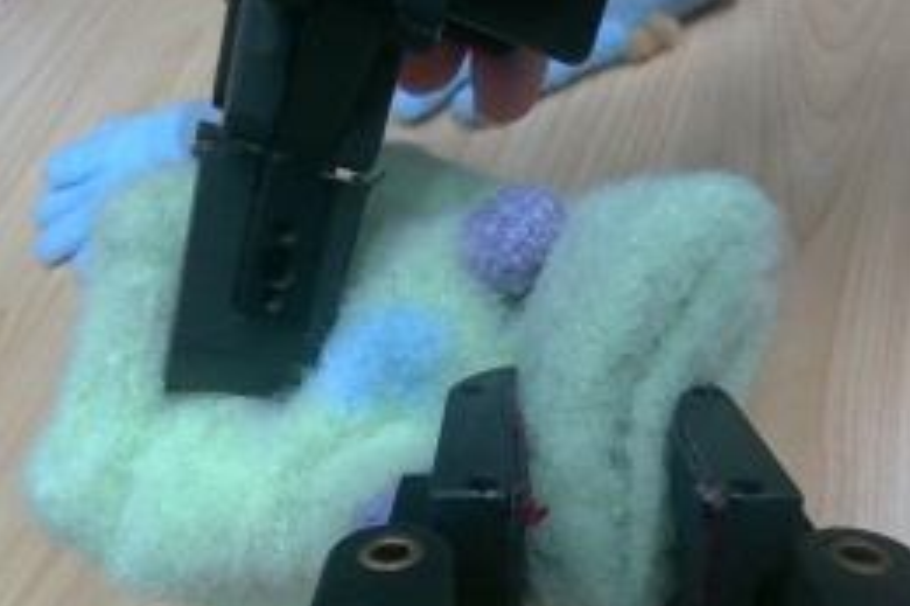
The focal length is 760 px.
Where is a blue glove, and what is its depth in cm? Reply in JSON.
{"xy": [138, 141], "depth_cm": 30.2}
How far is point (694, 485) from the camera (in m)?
0.077
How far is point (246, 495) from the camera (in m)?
0.096
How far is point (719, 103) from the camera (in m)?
0.236
